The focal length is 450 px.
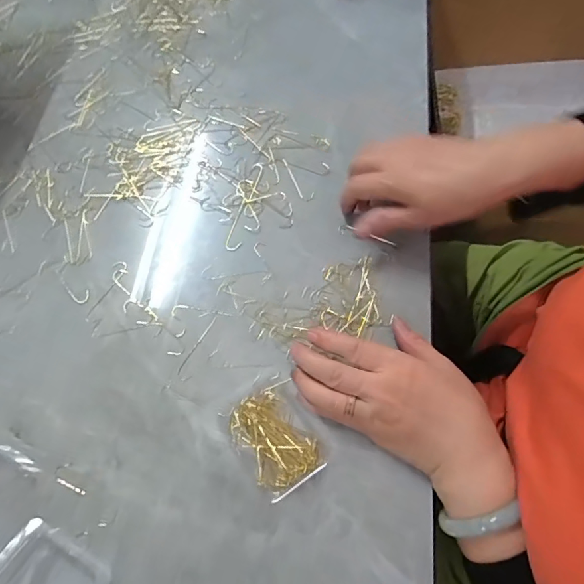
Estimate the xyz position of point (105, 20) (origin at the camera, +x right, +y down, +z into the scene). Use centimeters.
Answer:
(-24.3, -35.4, 58.6)

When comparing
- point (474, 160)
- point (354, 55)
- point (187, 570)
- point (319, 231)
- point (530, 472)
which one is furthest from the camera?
point (354, 55)

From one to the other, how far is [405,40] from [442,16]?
0.275 meters

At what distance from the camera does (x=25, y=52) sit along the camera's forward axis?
0.567 meters

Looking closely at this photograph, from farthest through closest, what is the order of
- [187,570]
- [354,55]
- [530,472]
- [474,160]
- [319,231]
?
1. [354,55]
2. [319,231]
3. [474,160]
4. [187,570]
5. [530,472]

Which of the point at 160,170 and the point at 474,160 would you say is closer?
the point at 474,160

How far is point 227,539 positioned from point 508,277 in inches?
16.94

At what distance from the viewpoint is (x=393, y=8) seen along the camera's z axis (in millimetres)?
577

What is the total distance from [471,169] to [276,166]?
199 mm

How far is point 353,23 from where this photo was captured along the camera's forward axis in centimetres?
56.6

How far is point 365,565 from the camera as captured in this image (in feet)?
1.036

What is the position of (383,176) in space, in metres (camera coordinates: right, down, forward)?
(0.076, -0.096, 0.374)

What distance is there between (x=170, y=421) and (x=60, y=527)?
0.347 feet

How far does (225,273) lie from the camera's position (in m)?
0.416

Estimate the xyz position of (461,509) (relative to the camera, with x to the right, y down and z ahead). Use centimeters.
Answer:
(11.5, 14.8, 30.5)

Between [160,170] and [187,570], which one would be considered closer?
[187,570]

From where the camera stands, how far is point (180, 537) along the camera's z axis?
0.327m

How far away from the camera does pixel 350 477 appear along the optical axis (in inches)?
13.24

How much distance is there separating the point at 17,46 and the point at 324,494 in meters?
0.647

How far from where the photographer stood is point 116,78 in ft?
1.761

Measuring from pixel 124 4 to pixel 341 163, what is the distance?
403 mm

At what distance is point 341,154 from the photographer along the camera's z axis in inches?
18.61

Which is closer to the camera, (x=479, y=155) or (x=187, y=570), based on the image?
(x=187, y=570)
